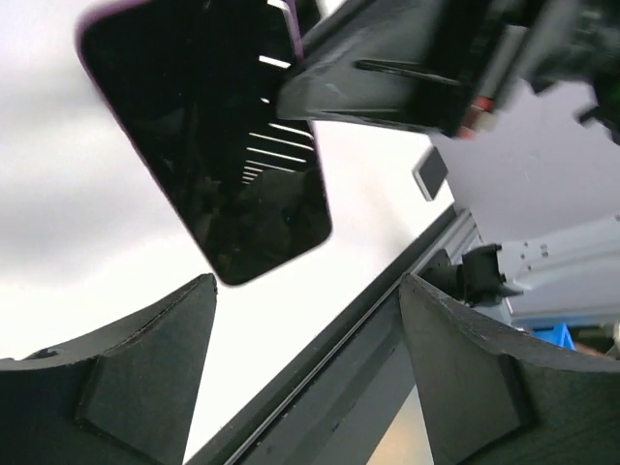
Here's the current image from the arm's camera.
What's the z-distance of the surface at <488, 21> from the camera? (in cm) 15.2 centimeters
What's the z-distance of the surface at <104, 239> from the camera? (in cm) 31.2 centimeters
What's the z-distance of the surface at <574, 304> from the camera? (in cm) 78.8 centimeters
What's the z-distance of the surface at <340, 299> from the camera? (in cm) 50.2 centimeters
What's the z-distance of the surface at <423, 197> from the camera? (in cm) 73.9 centimeters
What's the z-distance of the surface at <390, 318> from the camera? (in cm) 56.6 centimeters
